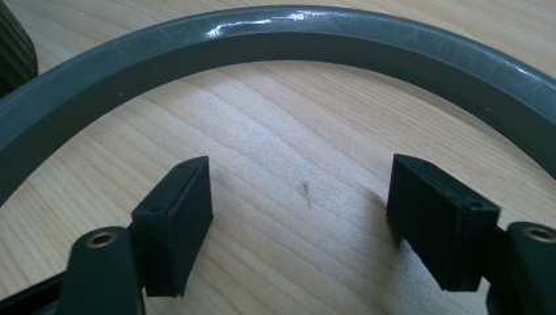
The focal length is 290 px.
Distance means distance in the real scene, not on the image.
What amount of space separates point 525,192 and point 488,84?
0.04 meters

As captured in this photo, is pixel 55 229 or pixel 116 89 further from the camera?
pixel 116 89

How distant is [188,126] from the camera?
0.410 feet

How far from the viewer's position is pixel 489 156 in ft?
0.39

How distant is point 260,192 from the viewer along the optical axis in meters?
0.11

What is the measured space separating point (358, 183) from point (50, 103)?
0.12 m

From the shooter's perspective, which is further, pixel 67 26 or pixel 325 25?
pixel 67 26

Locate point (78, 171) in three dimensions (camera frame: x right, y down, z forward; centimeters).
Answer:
(-8.0, 0.6, 11.4)

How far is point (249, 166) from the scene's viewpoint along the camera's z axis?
0.12 metres

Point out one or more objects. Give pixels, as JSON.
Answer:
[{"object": "grey curved band", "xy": [276, 33]}]

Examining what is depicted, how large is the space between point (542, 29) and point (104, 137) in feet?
0.77

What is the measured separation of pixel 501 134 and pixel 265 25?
0.377ft

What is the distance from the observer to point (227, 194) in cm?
10.9

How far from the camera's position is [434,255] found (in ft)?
0.23

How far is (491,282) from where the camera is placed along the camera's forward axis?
6.3cm

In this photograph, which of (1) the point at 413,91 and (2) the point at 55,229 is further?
(1) the point at 413,91

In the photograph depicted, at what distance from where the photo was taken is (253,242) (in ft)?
0.33

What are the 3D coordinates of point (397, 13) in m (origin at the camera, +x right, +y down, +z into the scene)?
(0.071, -0.084, 0.166)
